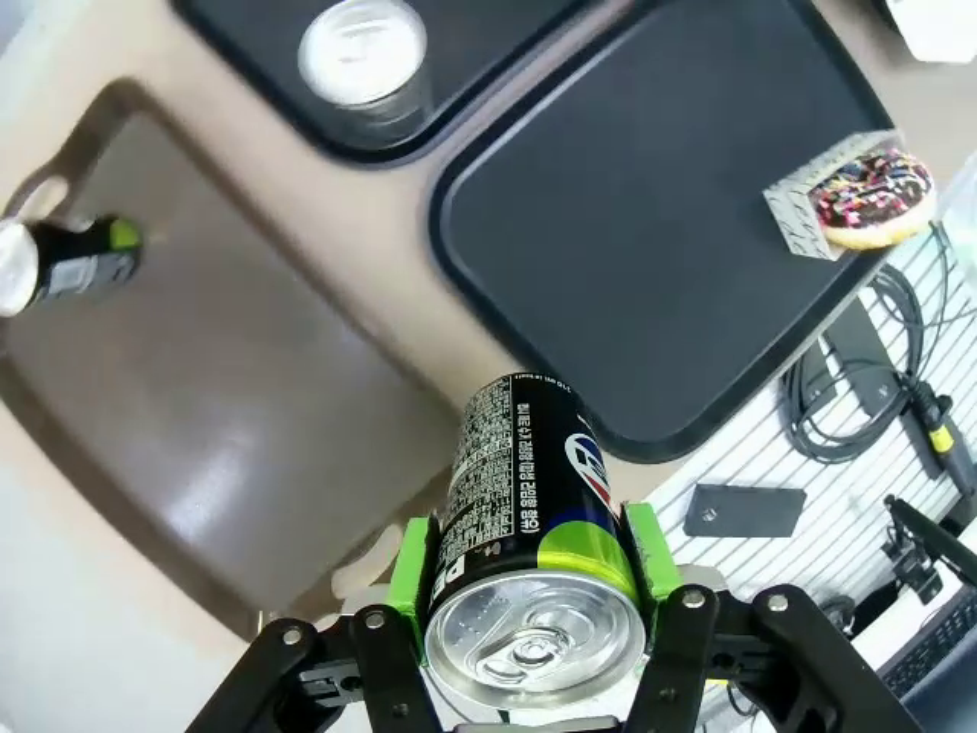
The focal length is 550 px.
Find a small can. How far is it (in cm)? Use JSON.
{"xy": [535, 626], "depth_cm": 11.6}
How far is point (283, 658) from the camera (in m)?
0.098
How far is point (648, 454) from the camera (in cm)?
38.9
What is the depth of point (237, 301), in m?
0.349
